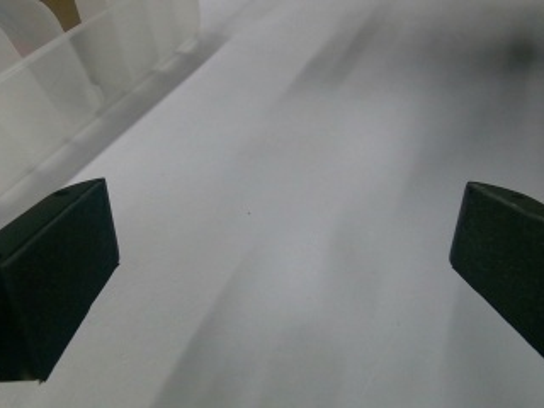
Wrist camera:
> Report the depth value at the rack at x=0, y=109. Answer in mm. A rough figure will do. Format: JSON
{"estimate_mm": 154}
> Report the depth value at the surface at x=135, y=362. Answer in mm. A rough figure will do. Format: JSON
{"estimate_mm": 126}
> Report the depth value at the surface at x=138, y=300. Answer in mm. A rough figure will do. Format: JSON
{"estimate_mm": 141}
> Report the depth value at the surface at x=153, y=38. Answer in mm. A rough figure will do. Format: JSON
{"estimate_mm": 219}
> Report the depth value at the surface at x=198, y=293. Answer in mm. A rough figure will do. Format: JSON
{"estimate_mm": 142}
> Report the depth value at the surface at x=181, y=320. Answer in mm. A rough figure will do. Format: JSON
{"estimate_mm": 136}
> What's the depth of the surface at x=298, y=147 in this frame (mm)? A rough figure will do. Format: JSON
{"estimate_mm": 191}
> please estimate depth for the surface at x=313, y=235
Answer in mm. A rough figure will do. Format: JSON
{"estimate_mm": 157}
